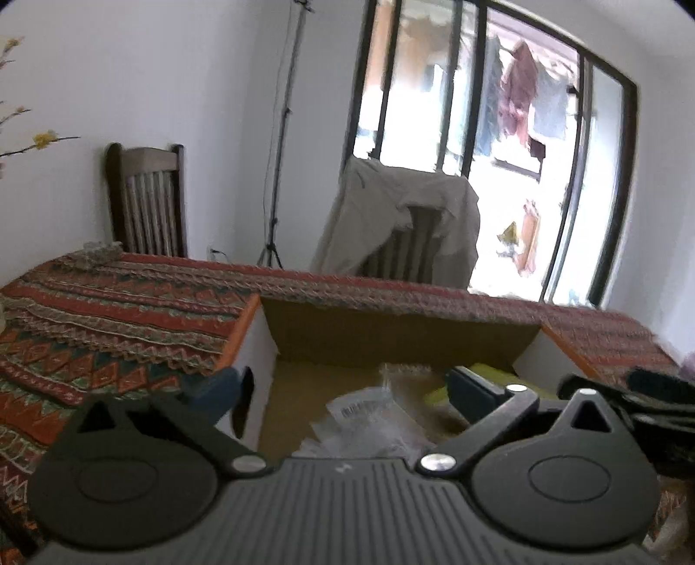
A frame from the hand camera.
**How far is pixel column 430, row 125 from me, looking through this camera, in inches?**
I'd say 71.5 in.

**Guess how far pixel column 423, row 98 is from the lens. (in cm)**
Estimated at 176.5 cm.

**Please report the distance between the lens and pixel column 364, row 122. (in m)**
Around 1.778 m.

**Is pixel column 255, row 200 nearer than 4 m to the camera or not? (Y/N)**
Y

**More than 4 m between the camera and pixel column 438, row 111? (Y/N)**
N

